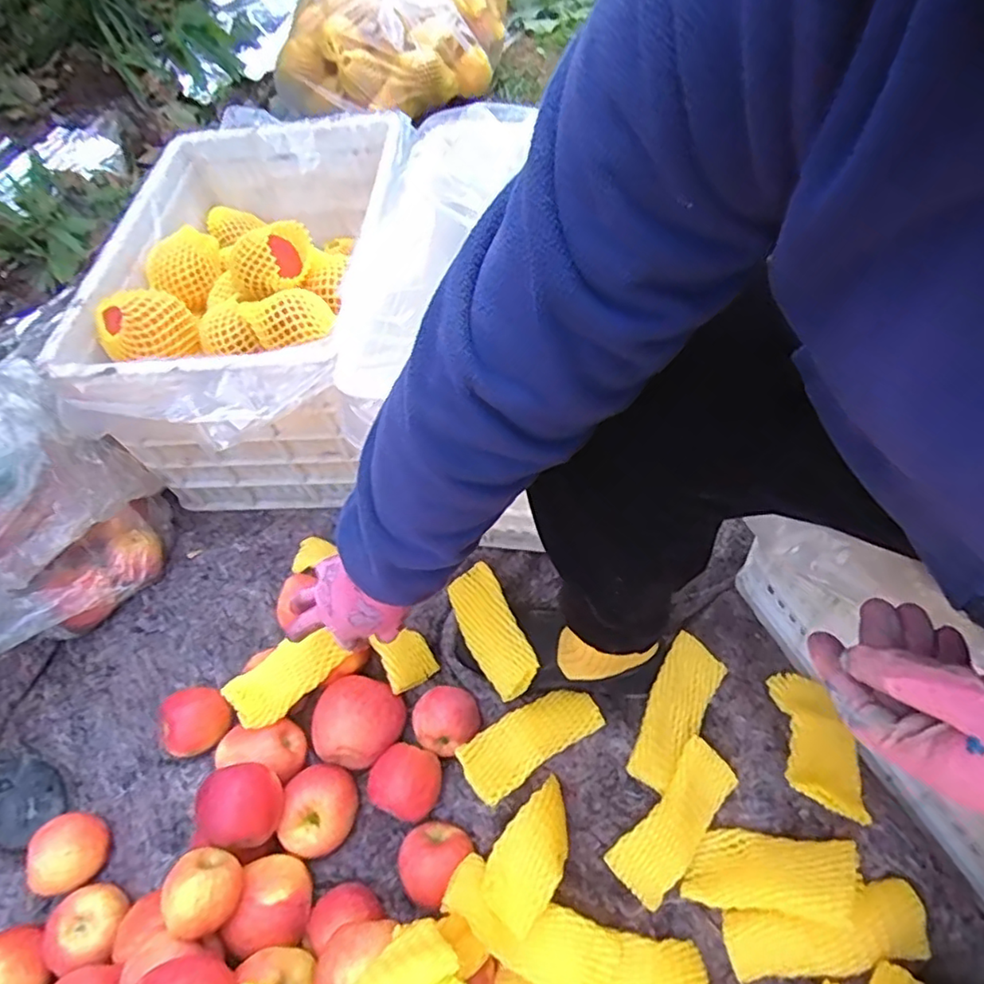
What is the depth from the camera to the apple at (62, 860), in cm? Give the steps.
Edge pixels: (25, 854), (109, 854)
Physical span across the line of sight ≈ 8.4 cm
Apparent span = 109 - 25 = 84 px
Focal length ≈ 620 px
Depth = focal length · physical span / apparent span = 620 · 8.4 / 84 = 62.0 cm
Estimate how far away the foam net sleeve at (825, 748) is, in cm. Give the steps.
Edge pixels: (769, 677), (869, 825)
Physical span across the line of sight ≈ 17.0 cm
Apparent span = √((869 - 769)² + (825 - 677)²) = 179 px
Depth = focal length · physical span / apparent span = 620 · 17.0 / 179 = 58.9 cm
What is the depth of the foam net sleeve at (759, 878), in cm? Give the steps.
Edge pixels: (691, 863), (860, 885)
Physical span across the line of sight ≈ 14.8 cm
Apparent span = √((860 - 691)² + (885 - 863)²) = 170 px
Depth = focal length · physical span / apparent span = 620 · 14.8 / 170 = 54.0 cm
